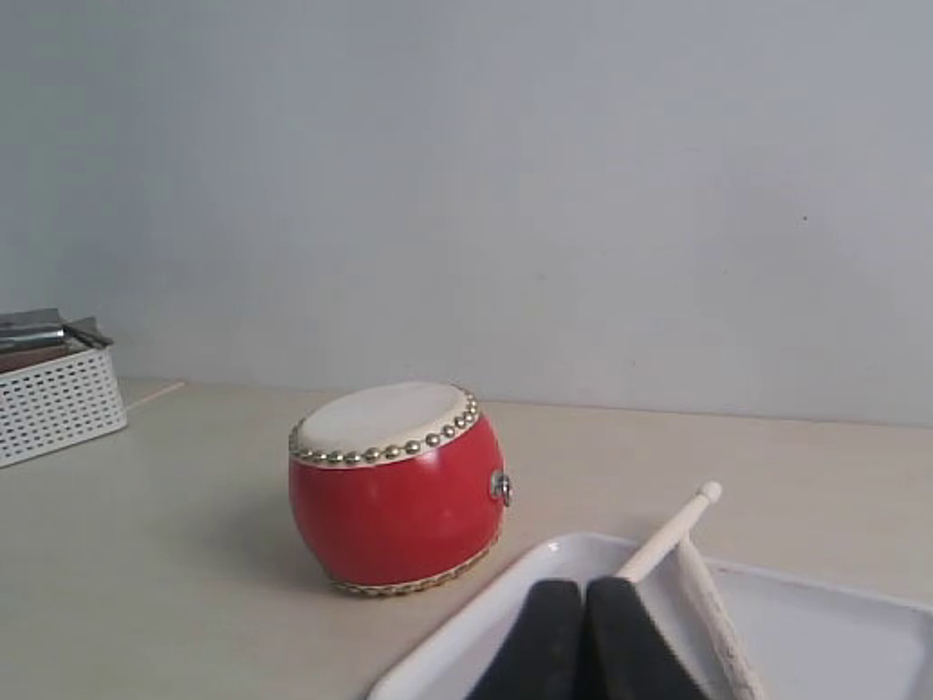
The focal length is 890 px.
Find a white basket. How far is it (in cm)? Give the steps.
Position in the image: (56, 399)
Edge pixels: (41, 362), (65, 445)
Apparent size = √((65 - 41)² + (445 - 362)²) = 86 px
Actual size ≈ 8.7 cm
Depth = focal length × actual size / apparent size = 890 × 8.7 / 86 = 90.0 cm
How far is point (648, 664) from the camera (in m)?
0.091
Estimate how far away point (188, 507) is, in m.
0.725
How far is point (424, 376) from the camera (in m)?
0.872
